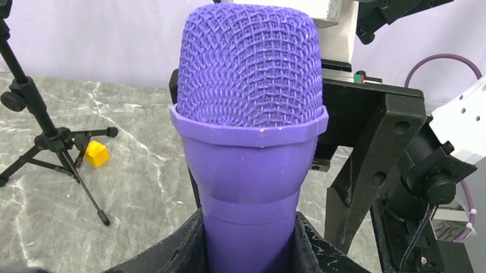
Input: What's the approach-axis offset to the stand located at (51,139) from the fingertips? [inches]
Output: 8.0 inches.
Input: How far across, left or right, is the stand from the jaws? [inches]
Output: 10.4 inches left.
Input: How far are the tips of the gripper jaws from the purple microphone? [inches]
Output: 2.9 inches.
